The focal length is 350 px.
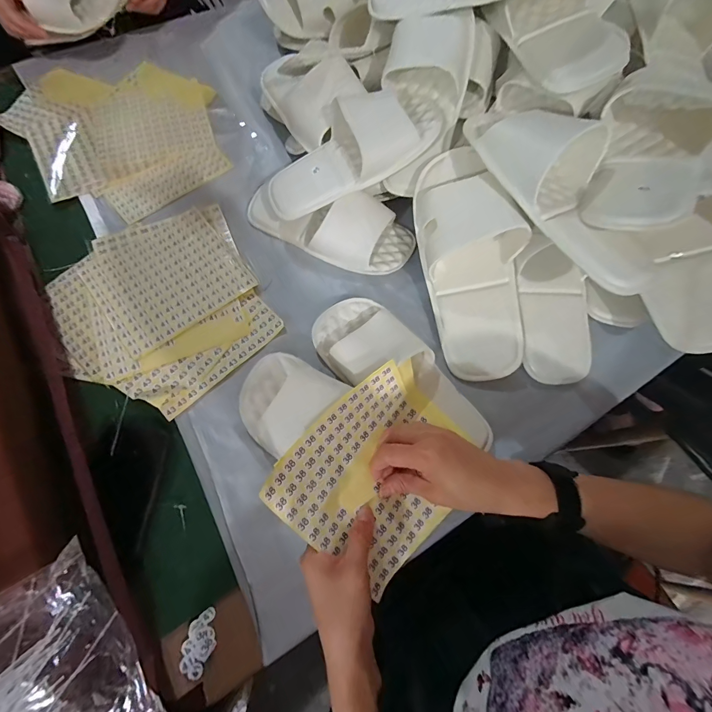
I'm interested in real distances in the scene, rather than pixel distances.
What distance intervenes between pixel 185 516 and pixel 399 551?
212 millimetres

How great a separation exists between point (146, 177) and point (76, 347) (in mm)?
271

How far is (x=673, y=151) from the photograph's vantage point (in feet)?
1.215

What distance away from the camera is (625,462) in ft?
3.274

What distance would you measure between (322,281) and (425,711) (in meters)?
0.501

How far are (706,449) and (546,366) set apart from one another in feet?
1.639

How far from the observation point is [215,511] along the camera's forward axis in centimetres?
35.0

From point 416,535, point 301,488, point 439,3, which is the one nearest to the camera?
point 301,488

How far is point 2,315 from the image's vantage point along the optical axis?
1.129 feet

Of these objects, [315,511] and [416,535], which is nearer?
[315,511]

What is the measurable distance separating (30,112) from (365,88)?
1.718ft

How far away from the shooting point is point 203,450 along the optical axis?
373mm

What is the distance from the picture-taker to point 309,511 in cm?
30.6

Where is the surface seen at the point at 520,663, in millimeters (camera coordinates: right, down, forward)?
(125, 233, 265)

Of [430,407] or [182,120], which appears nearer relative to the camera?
[430,407]

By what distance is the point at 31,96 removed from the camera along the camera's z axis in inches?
21.97

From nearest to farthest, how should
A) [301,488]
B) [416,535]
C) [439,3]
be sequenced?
[301,488], [416,535], [439,3]

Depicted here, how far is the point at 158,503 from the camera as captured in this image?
0.347m

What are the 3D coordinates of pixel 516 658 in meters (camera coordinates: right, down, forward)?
(0.125, 0.235, 0.271)

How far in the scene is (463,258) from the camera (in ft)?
1.361

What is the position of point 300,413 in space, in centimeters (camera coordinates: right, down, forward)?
(-5.7, 5.9, 36.0)

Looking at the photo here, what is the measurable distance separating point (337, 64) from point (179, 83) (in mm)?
302

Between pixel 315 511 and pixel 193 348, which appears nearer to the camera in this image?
pixel 315 511
